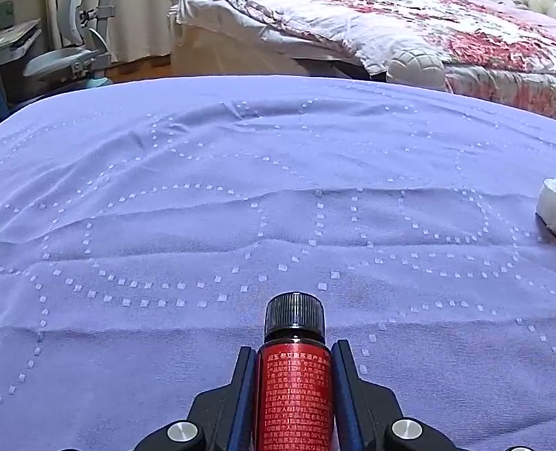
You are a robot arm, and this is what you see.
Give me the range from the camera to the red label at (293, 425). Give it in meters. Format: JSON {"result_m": 0.09}
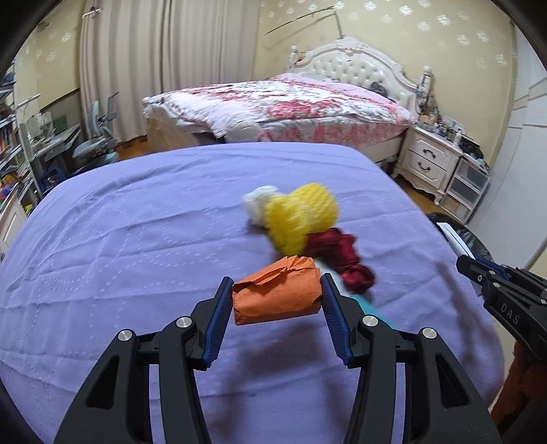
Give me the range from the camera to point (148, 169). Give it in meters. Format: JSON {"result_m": 0.30}
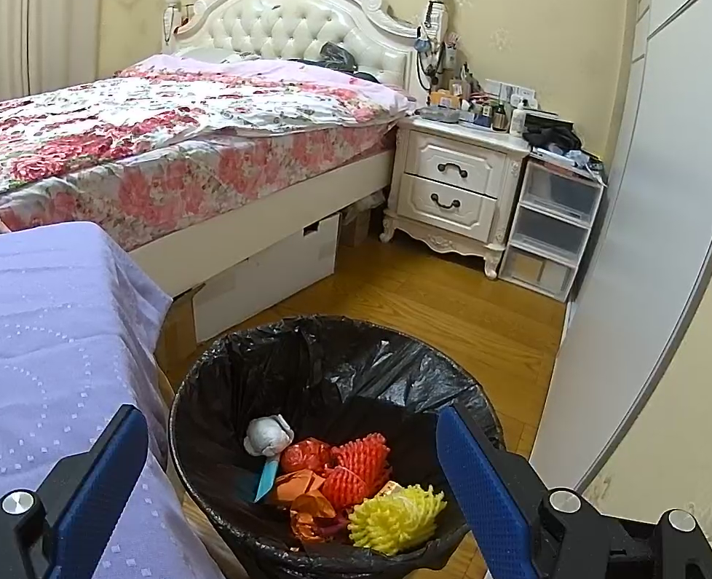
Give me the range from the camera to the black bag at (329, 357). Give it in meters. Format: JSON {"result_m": 0.46}
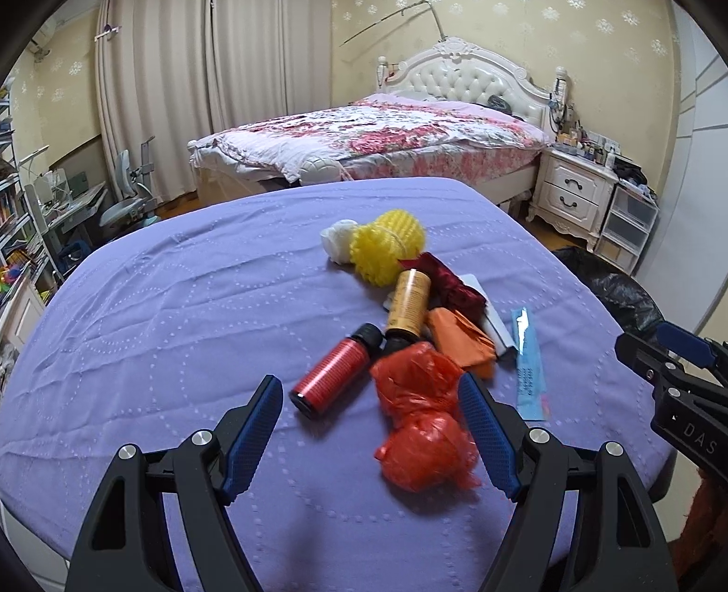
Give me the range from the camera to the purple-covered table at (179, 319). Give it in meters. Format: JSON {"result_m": 0.22}
